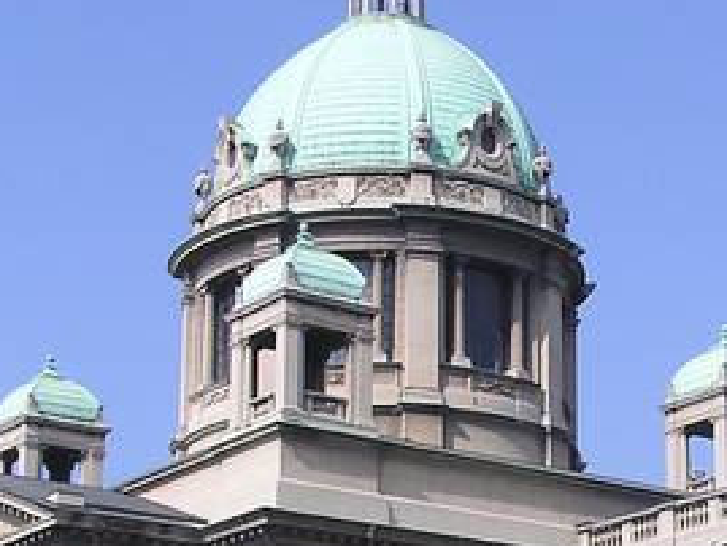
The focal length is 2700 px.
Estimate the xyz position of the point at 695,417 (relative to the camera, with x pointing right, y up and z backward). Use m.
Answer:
(8.39, -3.66, -67.92)

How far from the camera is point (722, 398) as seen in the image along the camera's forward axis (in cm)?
6718

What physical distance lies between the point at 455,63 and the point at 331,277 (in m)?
12.3

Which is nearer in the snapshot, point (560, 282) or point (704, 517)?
point (704, 517)

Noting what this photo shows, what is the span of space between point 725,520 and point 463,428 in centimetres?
1044

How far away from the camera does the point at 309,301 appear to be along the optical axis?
2414 inches

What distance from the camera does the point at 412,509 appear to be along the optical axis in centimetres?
6035

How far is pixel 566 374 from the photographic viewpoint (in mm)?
70986

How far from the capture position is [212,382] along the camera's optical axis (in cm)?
6940

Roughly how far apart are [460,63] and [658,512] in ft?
57.5

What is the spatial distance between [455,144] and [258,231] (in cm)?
572

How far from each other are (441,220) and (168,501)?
10.7 metres

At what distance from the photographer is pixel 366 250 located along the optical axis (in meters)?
68.1

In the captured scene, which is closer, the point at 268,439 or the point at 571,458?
the point at 268,439

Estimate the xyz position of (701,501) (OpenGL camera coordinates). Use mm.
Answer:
(7380, -5003, -58750)

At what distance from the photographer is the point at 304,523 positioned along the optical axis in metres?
57.3

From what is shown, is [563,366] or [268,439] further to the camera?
[563,366]

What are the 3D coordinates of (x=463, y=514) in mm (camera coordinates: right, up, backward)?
(2261, -5481, -61197)

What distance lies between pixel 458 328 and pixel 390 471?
791 centimetres

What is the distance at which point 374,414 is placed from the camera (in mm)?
65685

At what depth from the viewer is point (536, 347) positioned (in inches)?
2741
